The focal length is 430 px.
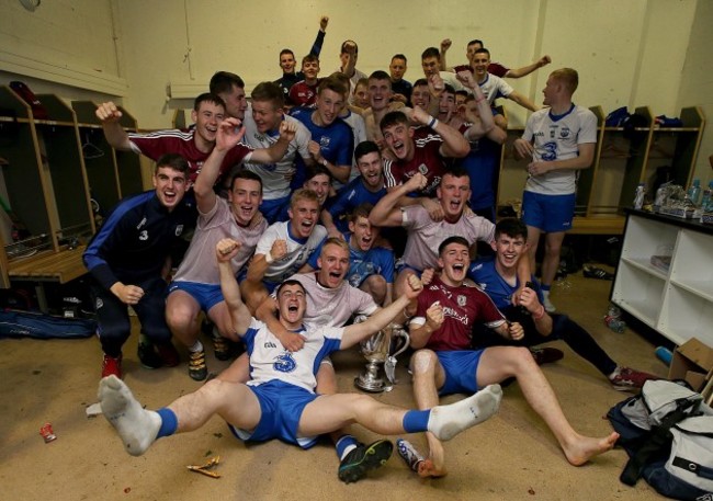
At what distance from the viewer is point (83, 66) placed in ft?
13.4

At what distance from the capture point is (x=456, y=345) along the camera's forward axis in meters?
2.01

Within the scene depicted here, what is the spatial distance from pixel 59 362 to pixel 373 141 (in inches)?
87.5

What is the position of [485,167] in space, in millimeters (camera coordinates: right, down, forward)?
(918, -594, 3051)

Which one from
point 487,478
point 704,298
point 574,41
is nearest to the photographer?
point 487,478

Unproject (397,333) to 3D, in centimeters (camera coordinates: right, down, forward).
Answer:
(20, 40, 205)

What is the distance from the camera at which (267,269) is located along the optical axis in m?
2.18

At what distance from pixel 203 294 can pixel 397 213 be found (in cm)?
114

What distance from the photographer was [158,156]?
7.63ft

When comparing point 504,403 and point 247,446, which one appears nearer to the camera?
point 247,446

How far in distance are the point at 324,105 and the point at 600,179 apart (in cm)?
362

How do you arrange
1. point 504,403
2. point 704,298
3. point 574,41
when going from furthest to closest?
point 574,41 → point 704,298 → point 504,403

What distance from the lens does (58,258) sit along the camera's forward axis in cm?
296

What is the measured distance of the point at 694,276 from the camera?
8.16ft

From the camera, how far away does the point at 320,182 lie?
2.47m

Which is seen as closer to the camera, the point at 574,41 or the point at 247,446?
the point at 247,446

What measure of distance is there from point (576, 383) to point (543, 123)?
5.82ft

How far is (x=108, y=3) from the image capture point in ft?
14.8

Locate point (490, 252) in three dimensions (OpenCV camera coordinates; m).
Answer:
(1.04, 0.02, 3.30)

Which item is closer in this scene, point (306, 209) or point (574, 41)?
point (306, 209)

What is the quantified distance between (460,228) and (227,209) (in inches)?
50.7

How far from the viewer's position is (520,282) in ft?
7.30

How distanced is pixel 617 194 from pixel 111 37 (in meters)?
5.80
